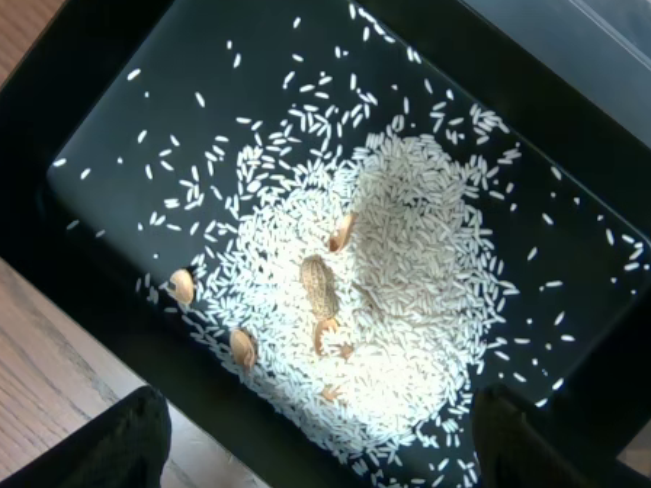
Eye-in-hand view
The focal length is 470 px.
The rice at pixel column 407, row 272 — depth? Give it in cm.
21.0 centimeters
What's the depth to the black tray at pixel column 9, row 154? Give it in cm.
19.9 centimeters
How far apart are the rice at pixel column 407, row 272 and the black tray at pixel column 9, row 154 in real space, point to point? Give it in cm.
18.0 centimeters
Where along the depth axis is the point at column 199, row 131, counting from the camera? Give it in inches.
8.5 inches
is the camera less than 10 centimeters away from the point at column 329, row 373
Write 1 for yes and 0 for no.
0
